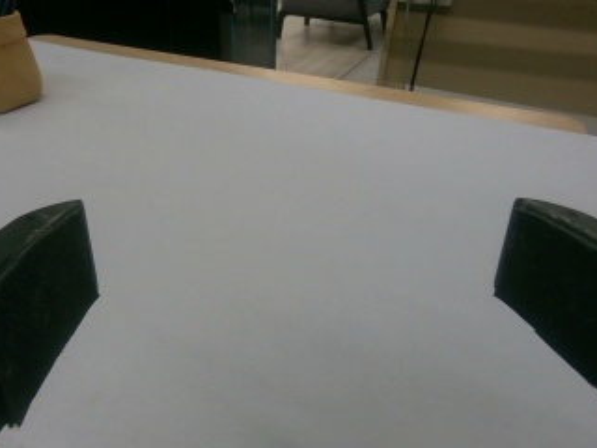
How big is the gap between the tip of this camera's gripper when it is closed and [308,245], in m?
0.116

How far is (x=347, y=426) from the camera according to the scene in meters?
0.148

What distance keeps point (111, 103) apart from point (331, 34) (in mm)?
3525

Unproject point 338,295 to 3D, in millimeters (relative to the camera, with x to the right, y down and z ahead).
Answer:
(19, 35, 200)

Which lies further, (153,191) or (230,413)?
(153,191)

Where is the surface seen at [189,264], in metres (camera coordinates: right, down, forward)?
(-0.058, 0.021, 0.211)

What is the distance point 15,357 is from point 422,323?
166 millimetres

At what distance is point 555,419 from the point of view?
15.6 cm

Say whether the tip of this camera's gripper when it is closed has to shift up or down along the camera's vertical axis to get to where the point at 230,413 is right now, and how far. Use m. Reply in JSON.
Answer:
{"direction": "down", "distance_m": 0.062}

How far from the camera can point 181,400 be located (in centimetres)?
15.2

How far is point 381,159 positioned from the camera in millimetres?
315

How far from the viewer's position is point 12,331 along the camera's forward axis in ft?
0.189

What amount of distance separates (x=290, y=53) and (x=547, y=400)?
10.413 feet

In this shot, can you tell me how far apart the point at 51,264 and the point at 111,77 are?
17.40 inches

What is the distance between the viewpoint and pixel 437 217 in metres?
0.257

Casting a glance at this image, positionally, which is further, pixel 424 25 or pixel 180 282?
pixel 424 25

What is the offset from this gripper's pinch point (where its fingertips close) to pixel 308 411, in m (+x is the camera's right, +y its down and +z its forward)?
(0.004, 0.062, 0.039)

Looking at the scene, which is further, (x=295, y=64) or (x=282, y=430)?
(x=295, y=64)

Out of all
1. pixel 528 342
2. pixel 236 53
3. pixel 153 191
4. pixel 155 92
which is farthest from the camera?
pixel 236 53

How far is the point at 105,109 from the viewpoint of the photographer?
14.49 inches

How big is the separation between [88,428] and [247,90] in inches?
13.93

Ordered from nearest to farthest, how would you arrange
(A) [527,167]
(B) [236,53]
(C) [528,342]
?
(C) [528,342]
(A) [527,167]
(B) [236,53]

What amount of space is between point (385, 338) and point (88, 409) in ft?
0.406

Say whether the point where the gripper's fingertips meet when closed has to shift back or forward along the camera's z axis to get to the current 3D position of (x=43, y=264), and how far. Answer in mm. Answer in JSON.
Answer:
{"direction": "back", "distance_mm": 46}

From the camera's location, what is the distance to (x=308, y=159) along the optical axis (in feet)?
1.017

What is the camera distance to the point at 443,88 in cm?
149.1

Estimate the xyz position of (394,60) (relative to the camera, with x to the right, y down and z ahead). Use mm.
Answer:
(346, -595, 1505)
